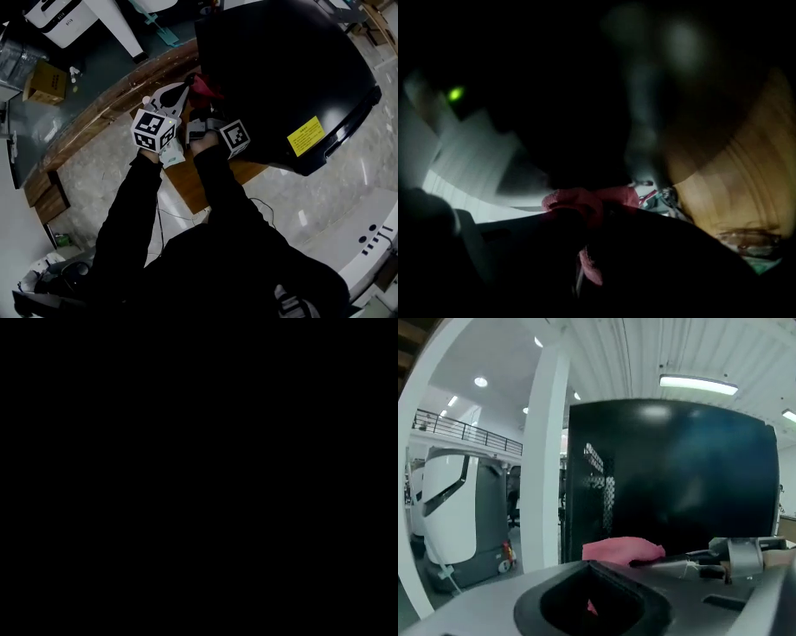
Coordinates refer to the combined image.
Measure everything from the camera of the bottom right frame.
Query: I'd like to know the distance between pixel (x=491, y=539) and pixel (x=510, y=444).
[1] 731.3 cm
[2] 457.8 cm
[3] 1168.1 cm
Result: 1
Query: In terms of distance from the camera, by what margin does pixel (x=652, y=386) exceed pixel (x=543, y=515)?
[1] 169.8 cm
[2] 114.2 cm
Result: 2
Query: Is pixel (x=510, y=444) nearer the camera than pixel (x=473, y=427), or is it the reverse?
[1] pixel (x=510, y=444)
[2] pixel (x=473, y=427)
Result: 2
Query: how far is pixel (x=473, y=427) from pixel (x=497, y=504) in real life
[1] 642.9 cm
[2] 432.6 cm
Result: 1
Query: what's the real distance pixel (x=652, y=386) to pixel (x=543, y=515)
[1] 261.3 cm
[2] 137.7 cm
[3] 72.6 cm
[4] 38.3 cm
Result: 1
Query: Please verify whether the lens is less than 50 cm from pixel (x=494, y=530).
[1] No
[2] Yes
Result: 1
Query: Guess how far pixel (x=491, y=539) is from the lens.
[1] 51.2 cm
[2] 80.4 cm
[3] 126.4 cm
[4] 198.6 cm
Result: 2
